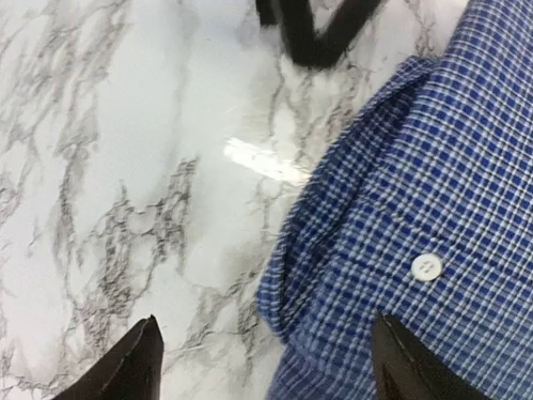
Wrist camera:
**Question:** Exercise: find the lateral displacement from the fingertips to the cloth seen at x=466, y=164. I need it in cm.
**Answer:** 8.5 cm to the right.

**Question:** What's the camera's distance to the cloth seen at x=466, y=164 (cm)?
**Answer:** About 13.6 cm.

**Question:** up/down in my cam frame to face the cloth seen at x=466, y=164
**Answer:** Up.

